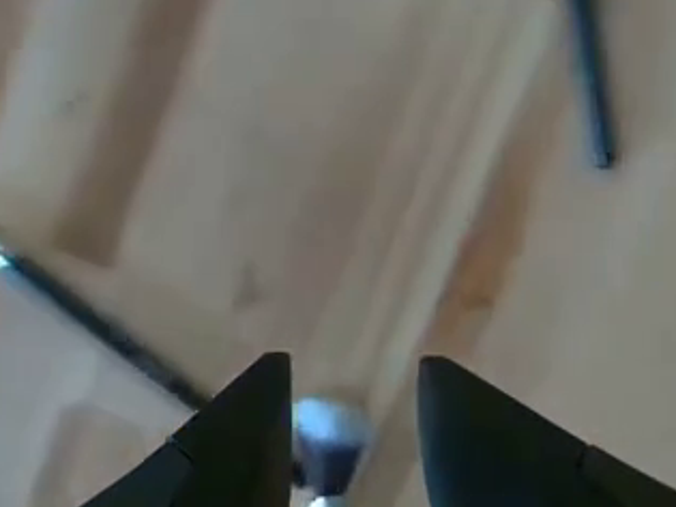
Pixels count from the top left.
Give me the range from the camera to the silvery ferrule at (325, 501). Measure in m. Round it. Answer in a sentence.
Measured from the camera, the silvery ferrule at (325, 501) is 0.20 metres away.
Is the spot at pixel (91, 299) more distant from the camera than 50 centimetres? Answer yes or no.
no
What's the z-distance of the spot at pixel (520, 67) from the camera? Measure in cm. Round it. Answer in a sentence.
Looking through the camera, the spot at pixel (520, 67) is about 19 centimetres away.
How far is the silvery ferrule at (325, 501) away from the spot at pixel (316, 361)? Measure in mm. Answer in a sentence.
Going straight from the silvery ferrule at (325, 501) to the spot at pixel (316, 361) covers 41 millimetres.
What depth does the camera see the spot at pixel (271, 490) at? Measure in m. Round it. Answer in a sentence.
The range from the camera to the spot at pixel (271, 490) is 0.08 metres.
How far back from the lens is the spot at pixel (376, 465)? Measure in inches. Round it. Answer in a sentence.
The spot at pixel (376, 465) lies at roughly 8 inches from the camera.
